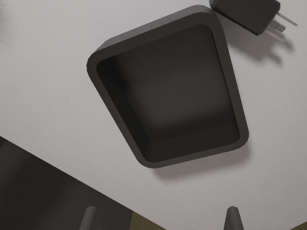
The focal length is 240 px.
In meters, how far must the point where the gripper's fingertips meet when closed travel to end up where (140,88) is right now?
0.134

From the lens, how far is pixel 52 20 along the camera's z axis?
20.0 centimetres

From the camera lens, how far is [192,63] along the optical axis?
0.663 feet

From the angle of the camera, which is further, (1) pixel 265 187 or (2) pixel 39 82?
(1) pixel 265 187

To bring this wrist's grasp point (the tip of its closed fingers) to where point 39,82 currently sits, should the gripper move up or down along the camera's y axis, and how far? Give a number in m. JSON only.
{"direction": "up", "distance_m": 0.077}

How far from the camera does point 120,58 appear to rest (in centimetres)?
20.7

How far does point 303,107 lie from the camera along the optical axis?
0.707 feet

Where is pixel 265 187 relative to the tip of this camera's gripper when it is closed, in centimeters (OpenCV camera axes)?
(12.6, 3.8, 16.6)

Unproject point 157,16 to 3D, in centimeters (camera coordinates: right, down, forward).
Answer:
(0.3, -7.7, 18.9)

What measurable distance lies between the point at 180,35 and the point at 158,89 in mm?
51

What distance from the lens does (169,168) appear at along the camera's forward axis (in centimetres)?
27.3

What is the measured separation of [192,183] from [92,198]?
497 millimetres

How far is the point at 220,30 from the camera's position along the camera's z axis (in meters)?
0.156

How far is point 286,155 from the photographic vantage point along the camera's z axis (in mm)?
246

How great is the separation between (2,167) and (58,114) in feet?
1.501

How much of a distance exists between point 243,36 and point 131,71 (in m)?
0.097

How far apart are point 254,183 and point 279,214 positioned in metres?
0.066

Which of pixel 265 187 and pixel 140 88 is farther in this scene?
pixel 265 187

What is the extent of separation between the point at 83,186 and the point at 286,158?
0.592 metres

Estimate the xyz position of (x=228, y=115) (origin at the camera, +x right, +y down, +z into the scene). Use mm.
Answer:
(71, 0, 225)

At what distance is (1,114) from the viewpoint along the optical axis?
0.257 m

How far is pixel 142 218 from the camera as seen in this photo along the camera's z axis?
4.898 feet

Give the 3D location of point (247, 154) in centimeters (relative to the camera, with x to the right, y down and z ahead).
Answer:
(10.0, 4.2, 25.1)
